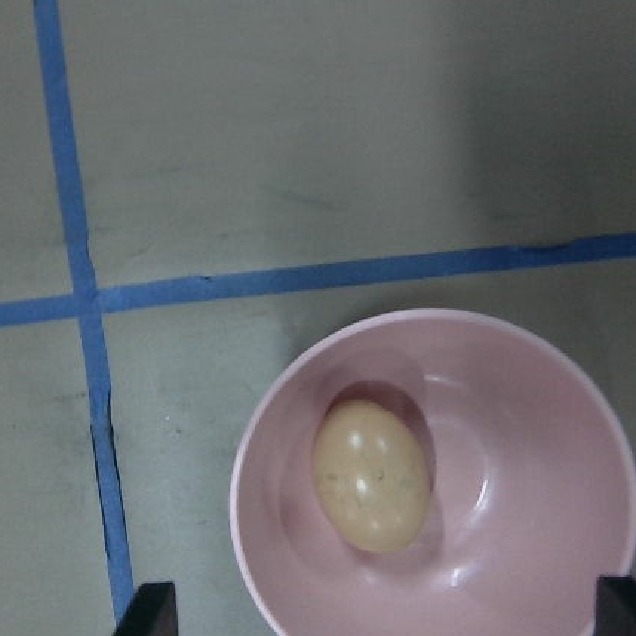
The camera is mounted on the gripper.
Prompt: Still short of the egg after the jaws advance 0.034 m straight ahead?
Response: yes

